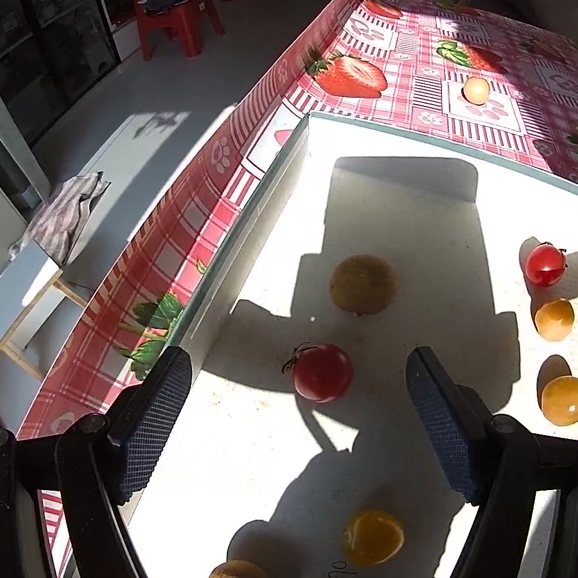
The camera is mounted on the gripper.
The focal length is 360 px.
Can you tell me whether the brown longan or the white shallow tray is closer to the camera?
The brown longan

To pick up the brown longan, how wide is it across?
2.8 centimeters

Which is closer: the red chair, the red tomato?
The red tomato

